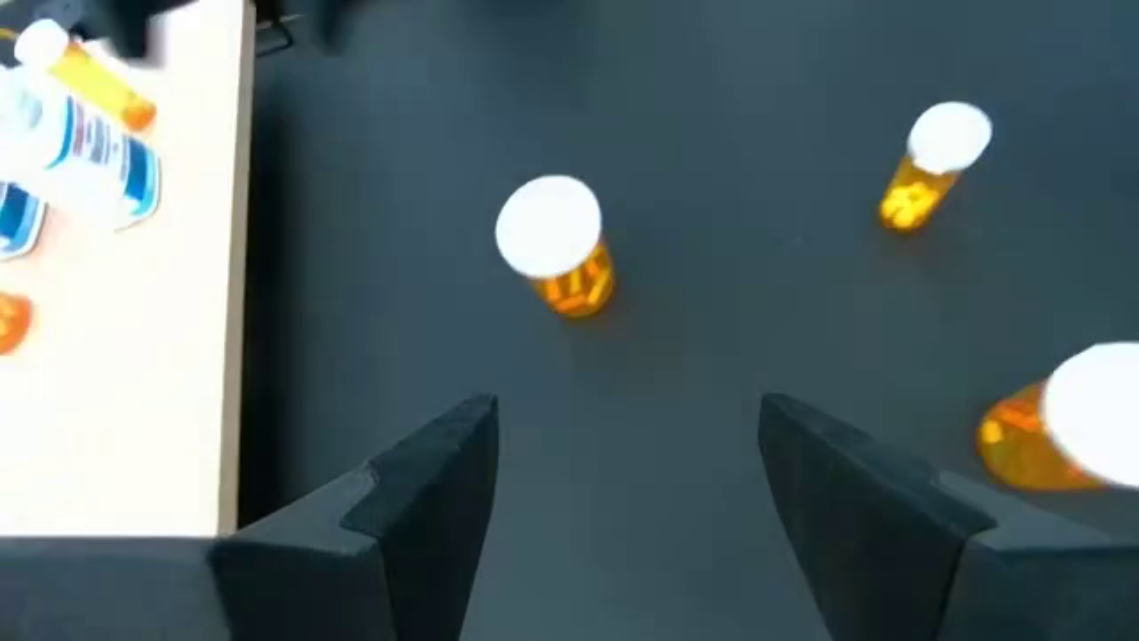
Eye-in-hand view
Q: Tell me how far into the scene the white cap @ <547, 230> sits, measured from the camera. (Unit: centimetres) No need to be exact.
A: Approximately 25 centimetres.
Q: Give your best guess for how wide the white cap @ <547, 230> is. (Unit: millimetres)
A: roughly 45 millimetres
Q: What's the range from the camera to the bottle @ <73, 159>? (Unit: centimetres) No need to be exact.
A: It's 29 centimetres away.
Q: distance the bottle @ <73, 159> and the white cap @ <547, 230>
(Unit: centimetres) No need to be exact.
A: The distance is about 25 centimetres.
